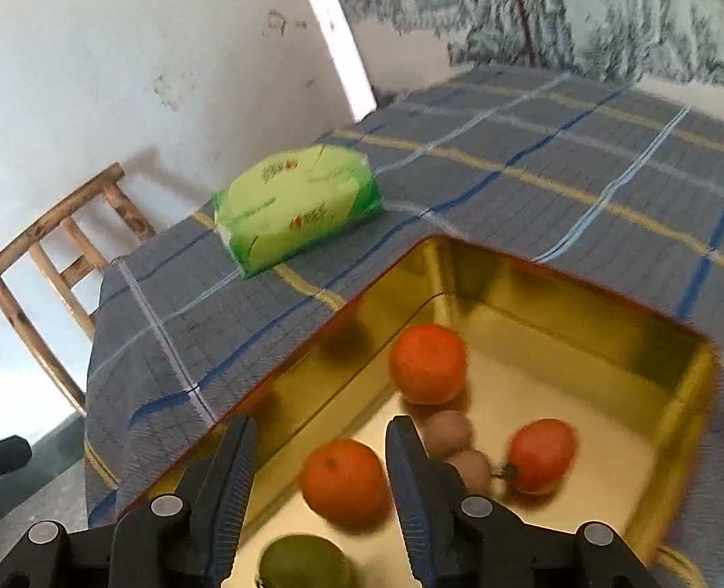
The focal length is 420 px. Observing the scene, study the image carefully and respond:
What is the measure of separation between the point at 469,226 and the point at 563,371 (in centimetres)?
14.8

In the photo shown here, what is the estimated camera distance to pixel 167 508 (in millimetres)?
69

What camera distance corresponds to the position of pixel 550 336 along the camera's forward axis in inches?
8.84

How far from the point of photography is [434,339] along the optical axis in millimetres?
203

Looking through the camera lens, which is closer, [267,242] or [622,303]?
[622,303]

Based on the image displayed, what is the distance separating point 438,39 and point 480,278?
77.7cm

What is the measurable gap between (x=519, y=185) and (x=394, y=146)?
0.18 m

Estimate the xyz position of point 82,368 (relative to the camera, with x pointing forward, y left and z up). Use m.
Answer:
(0.911, 0.726, -0.189)

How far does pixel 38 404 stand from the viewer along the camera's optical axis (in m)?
0.92

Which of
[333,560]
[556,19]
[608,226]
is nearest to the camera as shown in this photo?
[333,560]

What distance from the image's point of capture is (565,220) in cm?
29.9

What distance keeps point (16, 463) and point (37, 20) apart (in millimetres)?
958

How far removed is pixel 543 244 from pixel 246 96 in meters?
0.91

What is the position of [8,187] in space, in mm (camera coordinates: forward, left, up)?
(681, 788, 260)

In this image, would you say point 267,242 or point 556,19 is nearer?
point 267,242

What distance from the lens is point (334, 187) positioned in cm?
33.4

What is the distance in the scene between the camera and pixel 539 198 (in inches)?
12.87

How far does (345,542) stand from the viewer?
171 millimetres

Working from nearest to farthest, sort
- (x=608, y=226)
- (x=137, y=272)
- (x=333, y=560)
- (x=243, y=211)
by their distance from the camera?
(x=333, y=560)
(x=608, y=226)
(x=243, y=211)
(x=137, y=272)

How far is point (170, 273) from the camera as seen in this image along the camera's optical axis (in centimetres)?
39.3

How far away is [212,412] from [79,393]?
0.64m

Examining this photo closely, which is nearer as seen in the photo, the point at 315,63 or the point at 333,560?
the point at 333,560

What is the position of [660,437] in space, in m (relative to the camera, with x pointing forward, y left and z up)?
(0.162, -0.151, -0.067)
